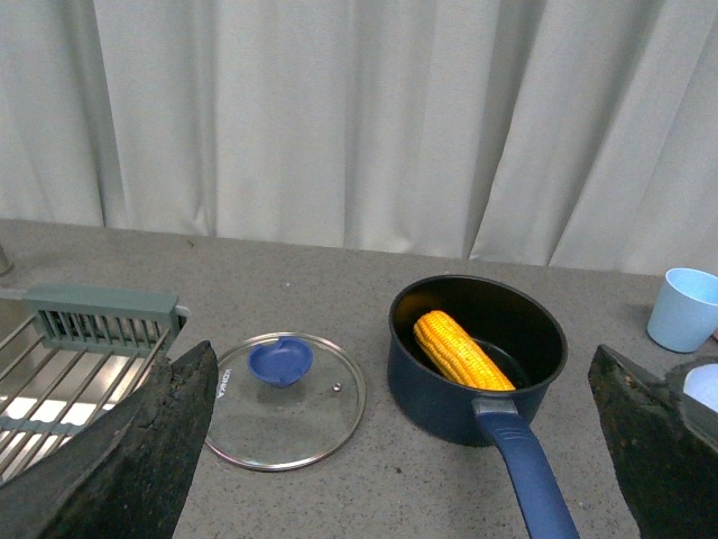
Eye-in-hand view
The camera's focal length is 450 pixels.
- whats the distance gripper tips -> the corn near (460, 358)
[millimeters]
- 350 millimeters
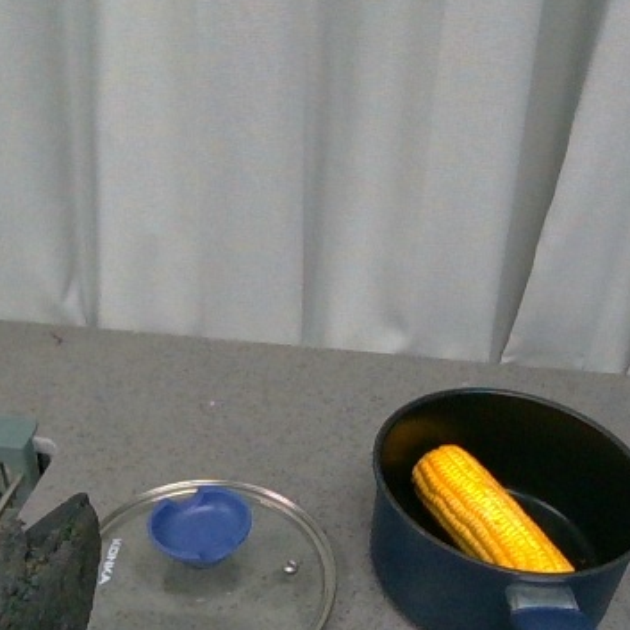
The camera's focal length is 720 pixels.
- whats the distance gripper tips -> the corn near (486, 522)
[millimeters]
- 350 millimeters
